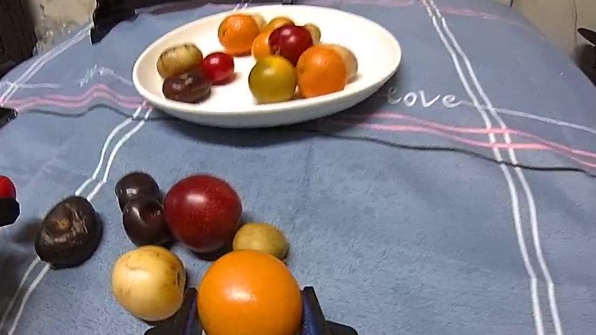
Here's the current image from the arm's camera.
If a cord tied at the lens exactly reached the small yellow-green fruit seen at [261, 239], would it be too short for the orange seen at [248, 304]?
Answer:
No
Using screen coordinates where y increases downward, is the dy needed to move a cursor from the orange seen at [248, 304] to the small yellow-green fruit seen at [261, 239] positive or negative?
Answer:
Negative
Would it be correct to say the pale yellow fruit seen at [149, 283] sits farther from the lens than the orange seen at [248, 304]?
Answer:
Yes
In 'from the camera, the pale yellow fruit seen at [149, 283] is on the ___ of the orange seen at [248, 304]', which option is incorrect, right or left?
Answer:
Right
